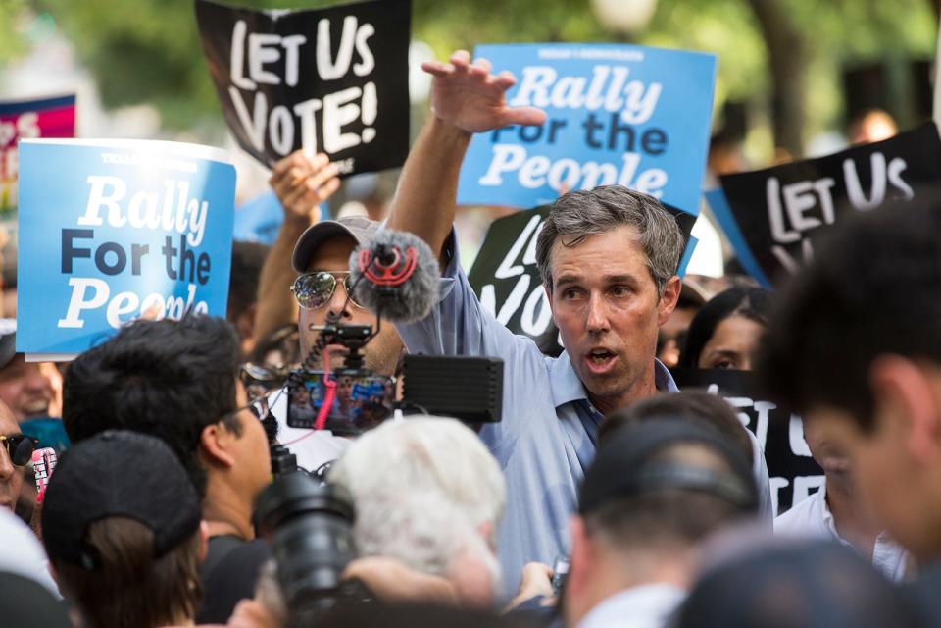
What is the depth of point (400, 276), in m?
6.375
